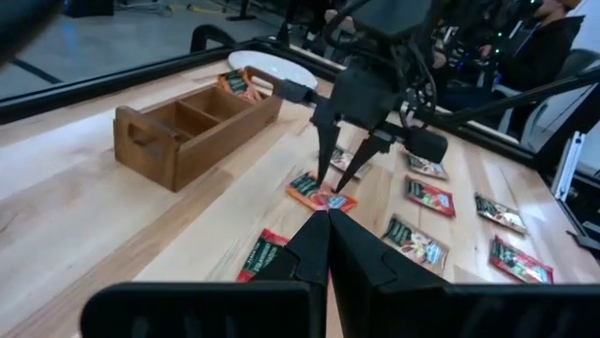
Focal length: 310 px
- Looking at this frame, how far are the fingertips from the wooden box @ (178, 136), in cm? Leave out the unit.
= 21.3
